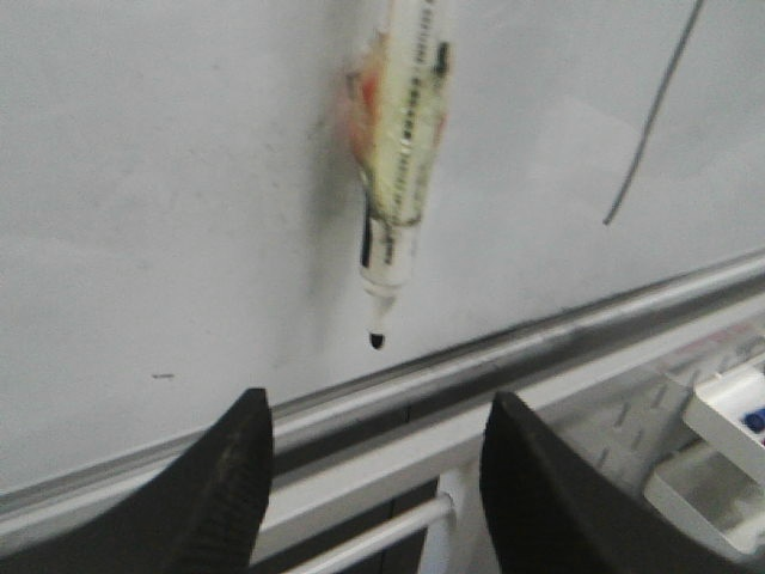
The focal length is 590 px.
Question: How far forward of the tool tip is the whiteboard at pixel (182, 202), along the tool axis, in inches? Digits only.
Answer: 1.7

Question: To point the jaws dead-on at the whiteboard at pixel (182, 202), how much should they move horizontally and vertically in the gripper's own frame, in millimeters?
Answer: 48 left, then 35 up

